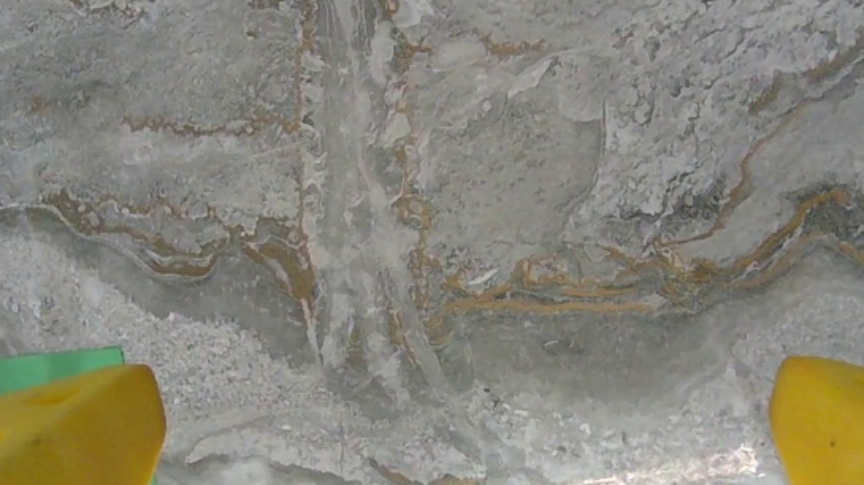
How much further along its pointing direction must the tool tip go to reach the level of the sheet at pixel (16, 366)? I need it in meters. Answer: 0.127 meters.
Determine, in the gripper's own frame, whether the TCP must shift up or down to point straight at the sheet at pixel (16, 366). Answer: Down.
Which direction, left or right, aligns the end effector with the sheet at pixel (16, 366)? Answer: Left.
